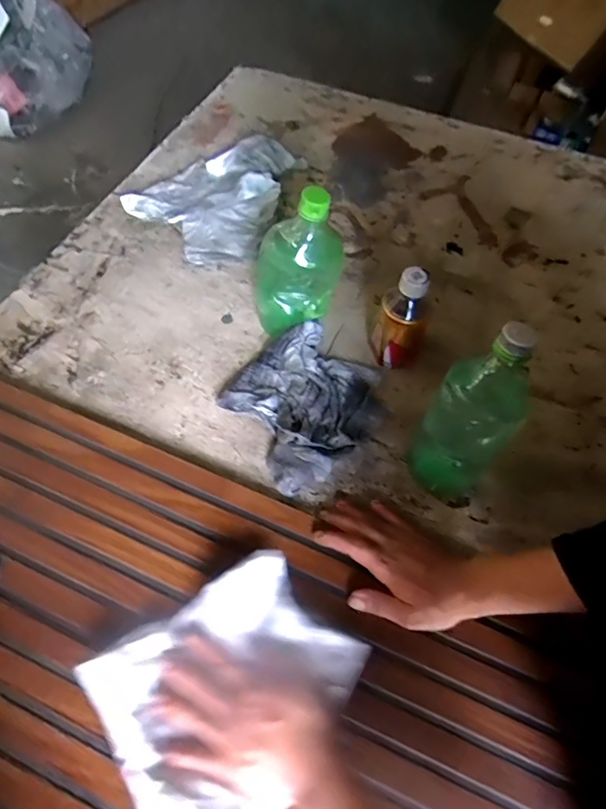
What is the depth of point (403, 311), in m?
0.547
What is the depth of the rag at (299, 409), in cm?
57.5
